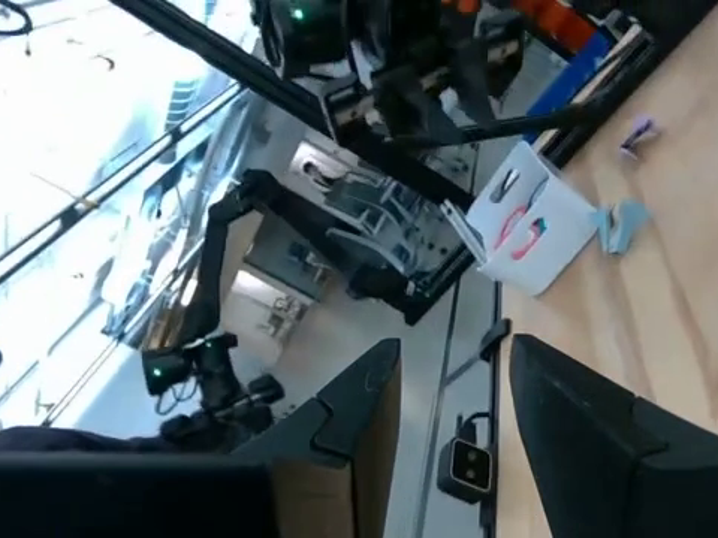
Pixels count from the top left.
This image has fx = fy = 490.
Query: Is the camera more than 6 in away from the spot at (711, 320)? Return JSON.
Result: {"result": true}
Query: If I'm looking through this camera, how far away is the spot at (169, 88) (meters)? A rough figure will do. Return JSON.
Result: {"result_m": 3.81}
